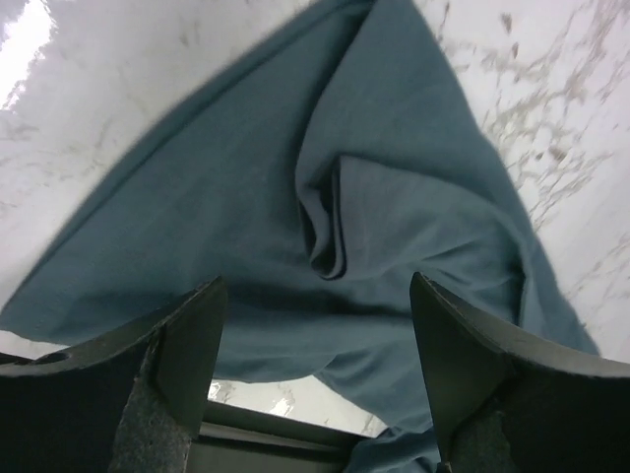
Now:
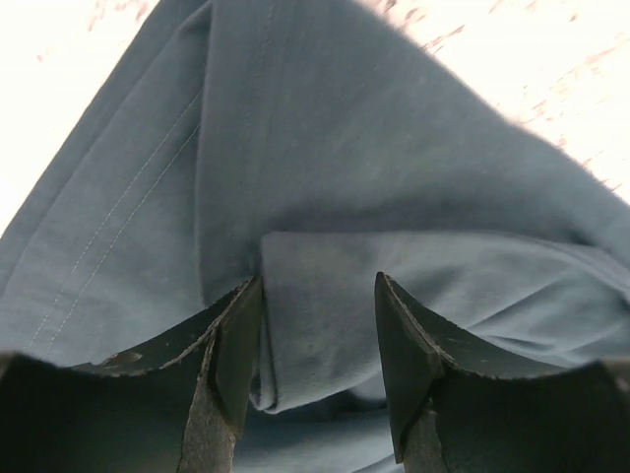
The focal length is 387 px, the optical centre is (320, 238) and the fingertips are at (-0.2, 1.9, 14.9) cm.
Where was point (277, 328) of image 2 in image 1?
[346, 224]
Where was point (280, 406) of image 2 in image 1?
[345, 275]
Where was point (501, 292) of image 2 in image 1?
[455, 235]
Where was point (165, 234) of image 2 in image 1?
[278, 144]
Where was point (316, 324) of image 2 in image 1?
[364, 228]
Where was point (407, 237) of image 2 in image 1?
[419, 179]
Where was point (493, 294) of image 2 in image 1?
[450, 235]
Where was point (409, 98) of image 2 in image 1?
[441, 97]
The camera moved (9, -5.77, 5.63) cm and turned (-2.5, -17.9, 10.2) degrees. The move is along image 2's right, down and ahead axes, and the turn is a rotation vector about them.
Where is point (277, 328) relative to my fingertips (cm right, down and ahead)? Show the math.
Same point in image 1: (346, 224)
Lens distortion: small
Without the rotation = (346, 224) rotated by (2.5, 17.9, -10.2) degrees = (469, 189)
Shift in x = 469 - 277 = 192 px
Pixels from centre = 469 - 320 = 149 px
Depth = (focal length × move right - pixels from centre × move ahead) / shift = (387 × 9 - 149 × 5.63) / 192 = (3483 - 838.87) / 192 = 2644.13 / 192 = 13.8 cm
Right of the camera = (x - centre x) × depth / focal length = (277 - 320) × 13.8 / 387 = -1.5 cm
Down from the camera = (y - centre y) × depth / focal length = (328 - 238) × 13.8 / 387 = 3.2 cm
Offset = (right, down, depth) - fingertips = (-1.5, 3.2, 13.8) - (-0.2, 1.9, 14.9) = (-1.3, 1.3, -1.1) cm
If I closed now, would that point be between the fingertips? yes
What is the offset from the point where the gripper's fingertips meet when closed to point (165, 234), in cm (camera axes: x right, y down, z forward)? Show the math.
Same point in image 1: (278, 144)
Lens distortion: small
Without the rotation = (278, 144) rotated by (2.5, 17.9, -10.2) degrees = (382, 123)
Shift in x = 382 - 165 = 217 px
Pixels from centre = 382 - 320 = 62 px
Depth = (focal length × move right - pixels from centre × move ahead) / shift = (387 × 9 - 62 × 5.63) / 217 = (3483 - 349.06) / 217 = 3133.94 / 217 = 14.4 cm
Right of the camera = (x - centre x) × depth / focal length = (165 - 320) × 14.4 / 387 = -5.8 cm
Down from the camera = (y - centre y) × depth / focal length = (234 - 238) × 14.4 / 387 = -0.1 cm
Offset = (right, down, depth) - fingertips = (-5.8, -0.1, 14.4) - (-0.2, 1.9, 14.9) = (-5.6, -2.0, -0.5) cm
If I closed now, would that point be between the fingertips? no
